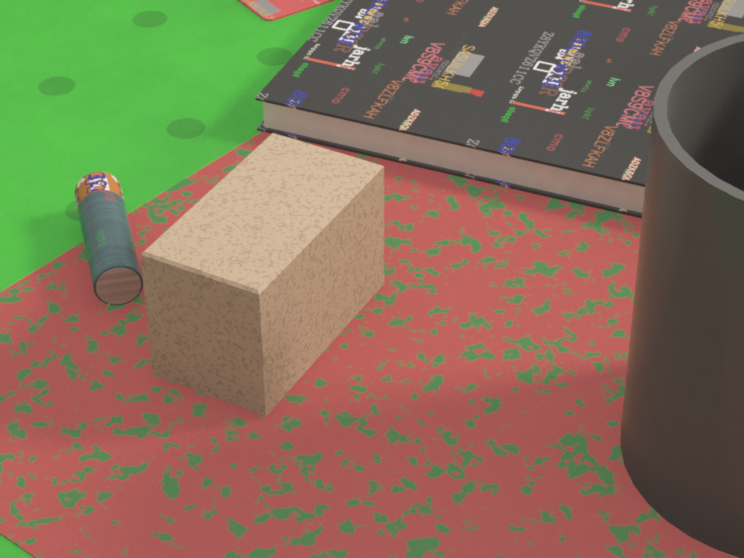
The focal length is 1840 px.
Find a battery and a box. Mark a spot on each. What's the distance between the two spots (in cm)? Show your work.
Battery: at (108, 239), depth ≈ 53.3 cm
Box: at (265, 272), depth ≈ 47.2 cm
Difference in the image plane ≈ 5.0 cm
Depth difference = 53.3 - 47.2 = 6.1 cm
Distance = √(difference in the image plane² + depth difference²) = √(5.0² + 6.1²) = 7.9 cm
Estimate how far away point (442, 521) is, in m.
0.46
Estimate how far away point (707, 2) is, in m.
0.65
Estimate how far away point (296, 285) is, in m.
0.48
